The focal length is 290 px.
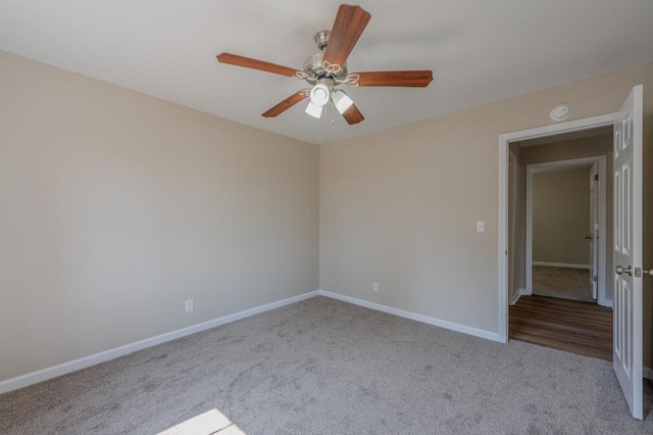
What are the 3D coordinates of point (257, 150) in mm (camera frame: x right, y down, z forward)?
(-882, -856, 3725)

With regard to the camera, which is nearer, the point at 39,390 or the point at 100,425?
the point at 100,425

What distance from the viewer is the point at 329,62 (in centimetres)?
158

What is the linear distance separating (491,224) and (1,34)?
4113 millimetres

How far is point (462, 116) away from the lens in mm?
3133

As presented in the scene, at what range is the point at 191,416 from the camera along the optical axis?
184cm

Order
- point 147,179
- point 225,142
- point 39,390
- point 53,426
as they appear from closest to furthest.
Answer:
point 53,426
point 39,390
point 147,179
point 225,142

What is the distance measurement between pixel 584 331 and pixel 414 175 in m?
2.47

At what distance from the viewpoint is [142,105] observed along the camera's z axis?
108 inches

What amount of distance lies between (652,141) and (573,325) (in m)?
2.14

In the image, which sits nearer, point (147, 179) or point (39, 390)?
point (39, 390)

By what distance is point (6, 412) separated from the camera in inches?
73.5

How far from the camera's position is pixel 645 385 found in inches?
85.3

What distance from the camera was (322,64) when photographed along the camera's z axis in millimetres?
1624

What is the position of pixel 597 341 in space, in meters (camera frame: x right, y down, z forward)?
(2.68, 1.22, 2.87)

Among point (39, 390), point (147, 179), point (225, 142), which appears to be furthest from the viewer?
point (225, 142)

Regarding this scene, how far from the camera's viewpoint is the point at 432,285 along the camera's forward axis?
133 inches

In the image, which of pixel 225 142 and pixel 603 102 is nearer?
pixel 603 102

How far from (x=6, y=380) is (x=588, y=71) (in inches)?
195

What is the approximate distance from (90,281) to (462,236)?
11.6 feet

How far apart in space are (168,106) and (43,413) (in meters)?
2.59

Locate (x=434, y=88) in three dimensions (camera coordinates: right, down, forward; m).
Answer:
(0.96, -1.15, 2.60)

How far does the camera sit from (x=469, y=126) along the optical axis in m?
3.09
